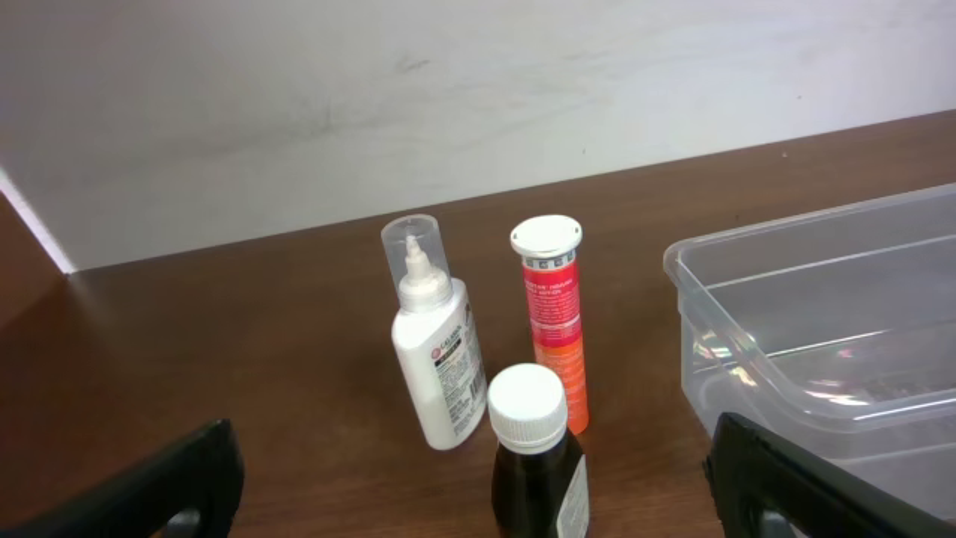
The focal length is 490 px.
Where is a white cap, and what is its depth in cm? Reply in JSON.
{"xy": [526, 389], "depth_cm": 18.4}
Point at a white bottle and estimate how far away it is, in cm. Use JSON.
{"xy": [433, 328], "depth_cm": 25.3}
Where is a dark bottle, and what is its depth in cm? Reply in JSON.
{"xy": [539, 480], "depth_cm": 18.4}
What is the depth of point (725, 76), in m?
0.567
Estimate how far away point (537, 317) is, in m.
0.248
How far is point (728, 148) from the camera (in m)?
0.613
